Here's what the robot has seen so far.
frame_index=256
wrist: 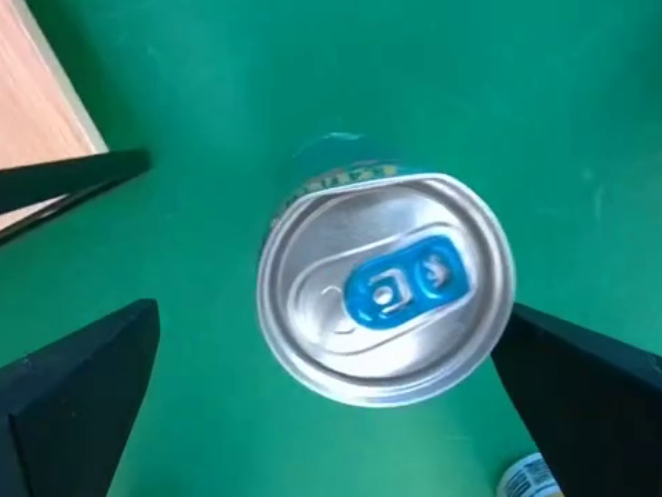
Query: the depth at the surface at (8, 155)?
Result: 0.17 meters.
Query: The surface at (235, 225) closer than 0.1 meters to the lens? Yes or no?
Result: No.
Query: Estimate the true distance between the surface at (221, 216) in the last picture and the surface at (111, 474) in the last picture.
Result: 0.16 meters.
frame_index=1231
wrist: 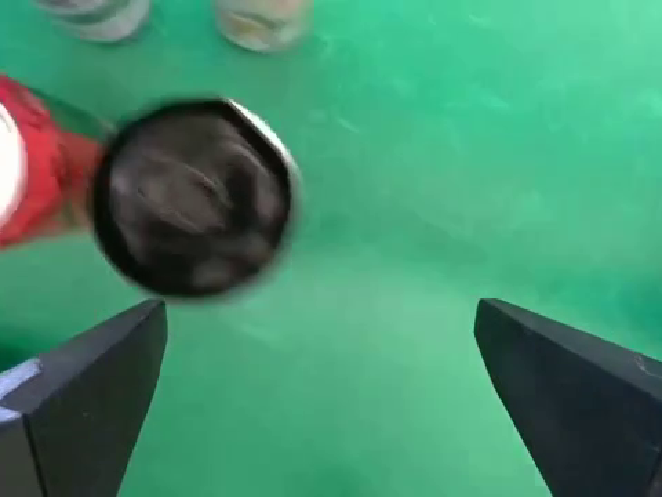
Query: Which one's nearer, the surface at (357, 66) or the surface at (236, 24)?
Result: The surface at (236, 24).
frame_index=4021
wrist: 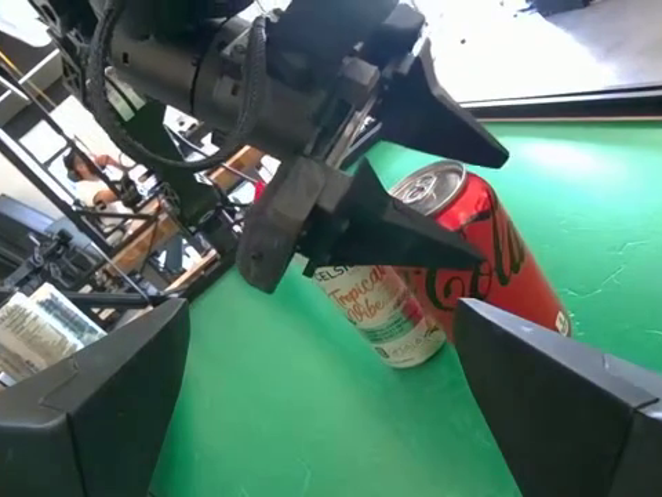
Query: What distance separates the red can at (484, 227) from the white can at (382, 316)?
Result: 0.11 meters.
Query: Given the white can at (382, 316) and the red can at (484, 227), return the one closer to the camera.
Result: The red can.
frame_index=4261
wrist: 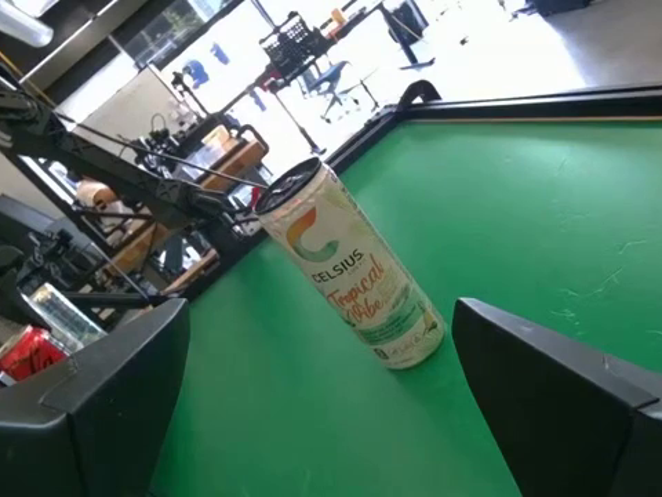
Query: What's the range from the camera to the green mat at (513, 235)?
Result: 0.39 meters.
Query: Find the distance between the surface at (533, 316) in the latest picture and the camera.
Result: 0.31 meters.
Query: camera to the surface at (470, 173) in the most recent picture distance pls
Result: 0.51 meters.
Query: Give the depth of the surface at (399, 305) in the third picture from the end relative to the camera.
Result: 0.30 meters.
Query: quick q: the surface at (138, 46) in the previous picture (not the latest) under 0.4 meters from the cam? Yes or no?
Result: Yes.
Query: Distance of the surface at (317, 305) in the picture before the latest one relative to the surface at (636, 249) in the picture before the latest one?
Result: 0.29 meters.
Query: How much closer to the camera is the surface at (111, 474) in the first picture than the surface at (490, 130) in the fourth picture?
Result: 0.48 meters.
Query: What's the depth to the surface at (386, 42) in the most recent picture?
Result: 3.76 meters.
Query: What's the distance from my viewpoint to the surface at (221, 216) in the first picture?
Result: 0.23 meters.
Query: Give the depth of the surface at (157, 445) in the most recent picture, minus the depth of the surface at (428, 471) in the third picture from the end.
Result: -0.23 meters.
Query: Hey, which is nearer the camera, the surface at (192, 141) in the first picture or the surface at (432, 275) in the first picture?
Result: The surface at (432, 275) in the first picture.
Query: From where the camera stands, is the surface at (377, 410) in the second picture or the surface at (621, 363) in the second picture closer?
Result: The surface at (621, 363) in the second picture.
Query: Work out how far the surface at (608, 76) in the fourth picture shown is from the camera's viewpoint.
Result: 2.16 meters.
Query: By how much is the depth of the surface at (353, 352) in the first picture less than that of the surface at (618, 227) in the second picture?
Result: 0.21 meters.
